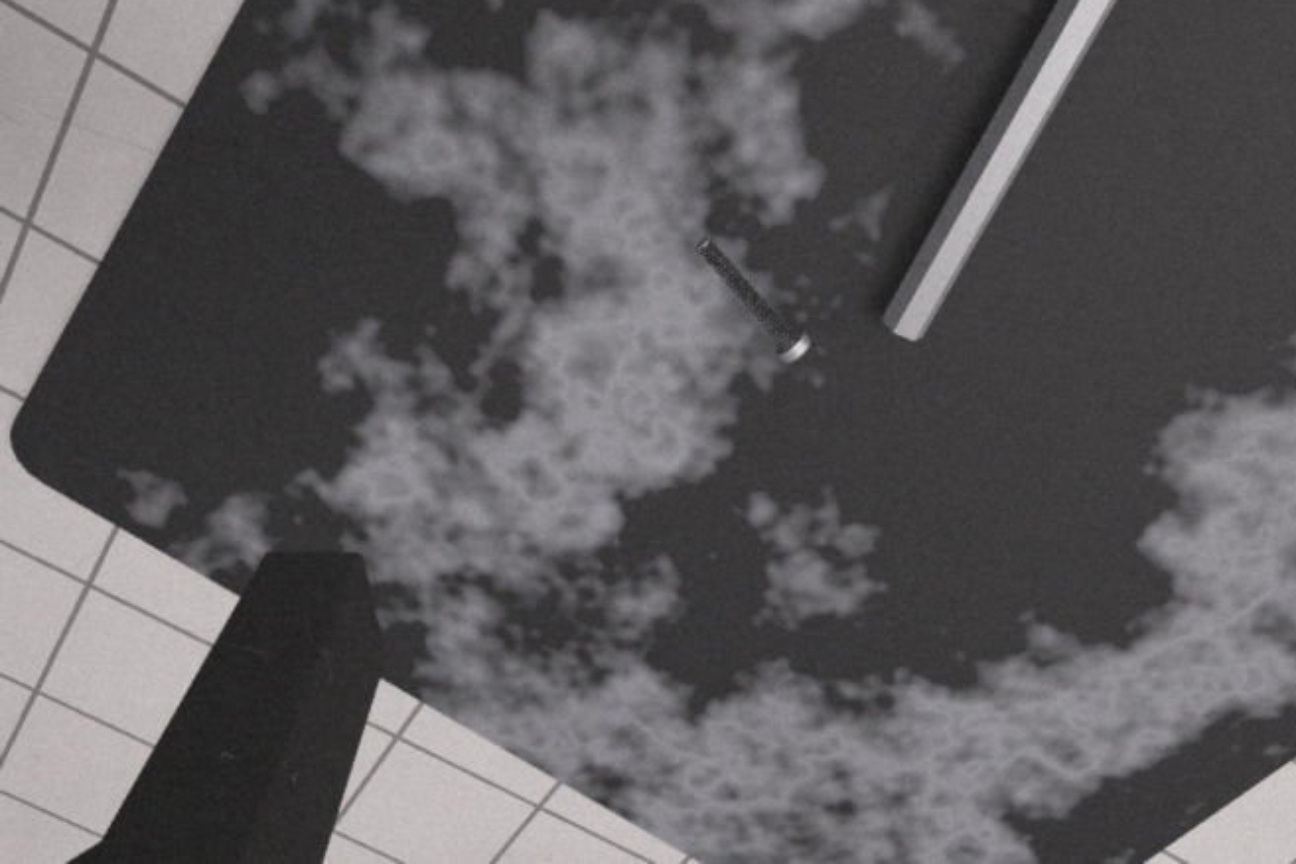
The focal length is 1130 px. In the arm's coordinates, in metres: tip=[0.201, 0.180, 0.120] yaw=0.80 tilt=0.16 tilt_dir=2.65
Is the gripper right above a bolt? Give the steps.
Bolt: at (756, 304)
Where the gripper would land: (816, 211)
Gap right in the picture ≈ -0.009 m
Gap up in the picture ≈ -0.015 m
Picture right, in the arm's axes = (cos(yaw), sin(yaw)) = (cos(0.80), sin(0.80)) = (0.697, 0.717)
Picture up, in the arm's axes = (-sin(yaw), cos(yaw)) = (-0.717, 0.697)
Move = gap right × picture right + gap up × picture up = -0.009 × (0.697, 0.717) + (-0.015) × (-0.717, 0.697) = (0.004, -0.017) m
New position = tip + move = (0.201, 0.180) + (0.004, -0.017) = (0.205, 0.163) m
Length of the move = √(0.004² + (-0.017)²) = 0.017 m
Lined up (within 0.02 m)? 0.017 < 0.02, so yes
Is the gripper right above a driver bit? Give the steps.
Driver bit: at (1054, 60)
Where the gripper would land: (816, 211)
Gap right in the picture ≈ 0.031 m
Gap up in the picture ≈ 0.025 m
Picture right, in the arm's axes = (cos(yaw), sin(yaw)) = (cos(0.80), sin(0.80)) = (0.697, 0.717)
Picture up, in the arm's axes = (-sin(yaw), cos(yaw)) = (-0.717, 0.697)
Move = gap right × picture right + gap up × picture up = 0.031 × (0.697, 0.717) + 0.025 × (-0.717, 0.697) = (0.004, 0.040) m
New position = tip + move = (0.201, 0.180) + (0.004, 0.040) = (0.205, 0.220) m
Length of the move = √(0.004² + 0.040²) = 0.040 m
Lined up (within 0.02 m)? 0.040 ≥ 0.02, so no
